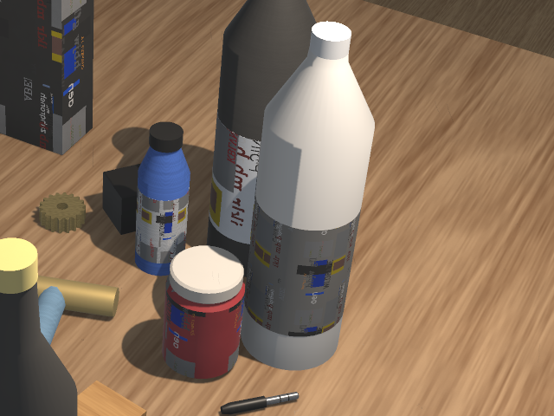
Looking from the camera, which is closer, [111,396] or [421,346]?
[111,396]

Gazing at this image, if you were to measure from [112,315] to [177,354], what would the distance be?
89 millimetres

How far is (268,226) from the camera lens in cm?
102.7

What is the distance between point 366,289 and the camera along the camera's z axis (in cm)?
120.3

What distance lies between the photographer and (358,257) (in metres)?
1.239

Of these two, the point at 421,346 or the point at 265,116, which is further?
the point at 421,346

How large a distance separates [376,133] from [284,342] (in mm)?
403

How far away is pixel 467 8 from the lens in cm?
305.3

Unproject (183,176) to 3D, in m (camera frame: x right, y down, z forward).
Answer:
(-0.084, -0.028, 1.134)

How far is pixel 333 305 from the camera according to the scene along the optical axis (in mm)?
1076

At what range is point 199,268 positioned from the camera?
3.430 ft

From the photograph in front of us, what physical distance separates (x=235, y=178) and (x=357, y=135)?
19.4 centimetres

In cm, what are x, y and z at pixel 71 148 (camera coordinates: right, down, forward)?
(-21.7, -6.3, 134.0)

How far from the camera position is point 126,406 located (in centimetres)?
98.2

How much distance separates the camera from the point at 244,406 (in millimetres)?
1054

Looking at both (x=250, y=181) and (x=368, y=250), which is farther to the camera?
(x=368, y=250)

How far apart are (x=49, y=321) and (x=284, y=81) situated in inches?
11.32
